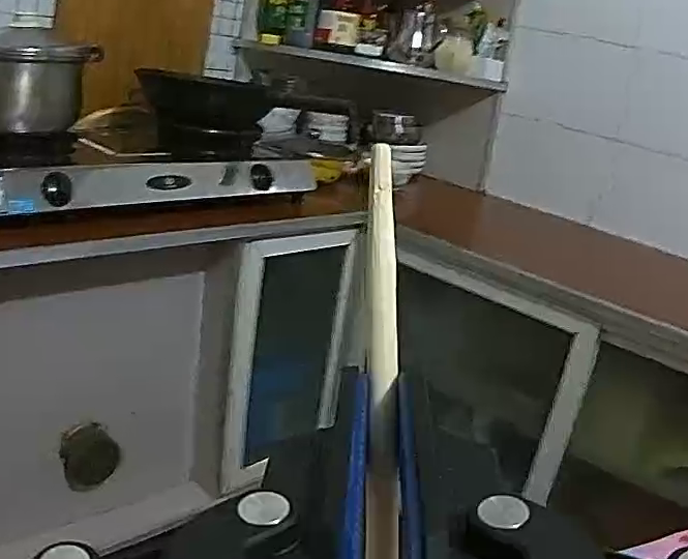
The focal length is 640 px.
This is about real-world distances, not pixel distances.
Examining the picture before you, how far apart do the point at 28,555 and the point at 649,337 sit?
1175 mm

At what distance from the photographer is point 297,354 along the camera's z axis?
1.368 metres

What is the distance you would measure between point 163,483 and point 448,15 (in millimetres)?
1400

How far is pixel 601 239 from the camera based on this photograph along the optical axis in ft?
4.782

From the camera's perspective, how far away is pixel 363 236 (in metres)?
1.359

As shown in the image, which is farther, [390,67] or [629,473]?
[390,67]

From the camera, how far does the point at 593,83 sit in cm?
151.8

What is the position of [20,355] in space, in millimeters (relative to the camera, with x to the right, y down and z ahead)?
(-522, 129, 935)

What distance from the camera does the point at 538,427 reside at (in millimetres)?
1151

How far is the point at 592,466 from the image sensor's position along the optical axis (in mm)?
1114

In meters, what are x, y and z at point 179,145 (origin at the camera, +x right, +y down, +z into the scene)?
(-0.326, -0.259, 1.212)

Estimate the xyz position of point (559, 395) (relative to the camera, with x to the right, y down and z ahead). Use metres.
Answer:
(0.385, 0.214, 1.099)

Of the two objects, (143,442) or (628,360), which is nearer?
(628,360)

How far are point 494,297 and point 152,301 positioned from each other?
2.033 feet

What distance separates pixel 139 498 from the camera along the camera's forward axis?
1.255 meters

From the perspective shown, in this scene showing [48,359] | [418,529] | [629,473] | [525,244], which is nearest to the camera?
[418,529]

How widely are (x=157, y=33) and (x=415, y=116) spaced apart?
2.651 ft

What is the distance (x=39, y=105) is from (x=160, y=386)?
0.571m

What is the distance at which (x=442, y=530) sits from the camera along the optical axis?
0.076 meters

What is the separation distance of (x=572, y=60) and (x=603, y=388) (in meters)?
0.921

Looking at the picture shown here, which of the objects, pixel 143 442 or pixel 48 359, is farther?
pixel 143 442

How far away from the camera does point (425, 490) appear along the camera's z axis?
0.275 feet

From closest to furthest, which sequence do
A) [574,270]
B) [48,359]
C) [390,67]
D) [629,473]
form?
1. [48,359]
2. [629,473]
3. [574,270]
4. [390,67]
